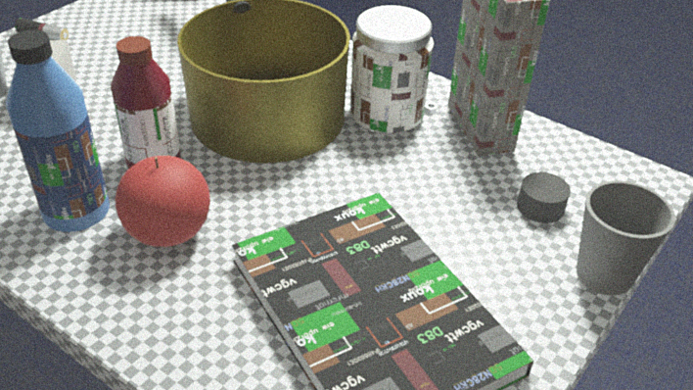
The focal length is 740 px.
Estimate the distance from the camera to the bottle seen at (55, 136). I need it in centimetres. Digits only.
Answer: 58.8
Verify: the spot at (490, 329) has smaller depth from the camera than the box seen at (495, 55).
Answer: yes
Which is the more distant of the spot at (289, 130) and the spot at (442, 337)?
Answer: spot at (289, 130)
